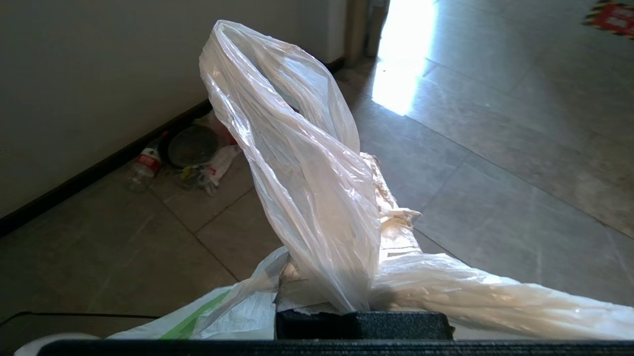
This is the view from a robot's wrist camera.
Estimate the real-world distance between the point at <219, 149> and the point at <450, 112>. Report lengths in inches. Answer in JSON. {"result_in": 31.8}
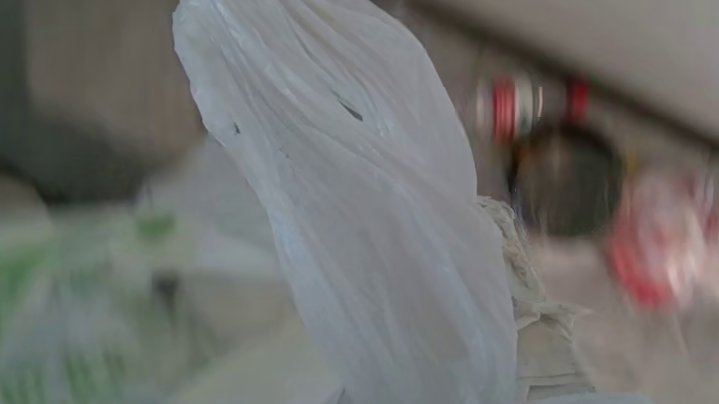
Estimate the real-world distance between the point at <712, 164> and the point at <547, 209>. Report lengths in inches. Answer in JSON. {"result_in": 13.5}
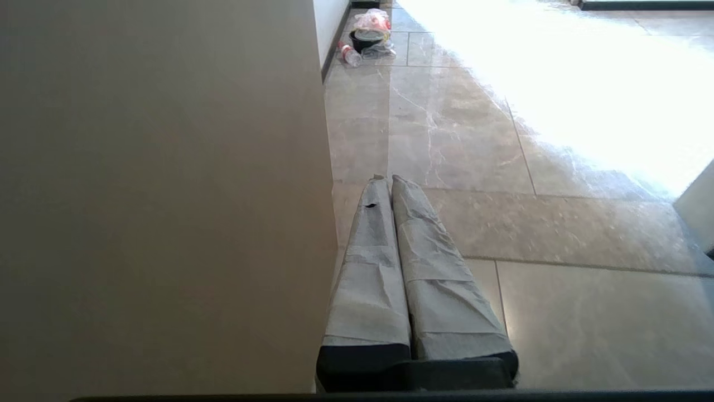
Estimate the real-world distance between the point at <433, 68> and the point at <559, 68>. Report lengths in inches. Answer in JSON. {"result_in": 22.3}
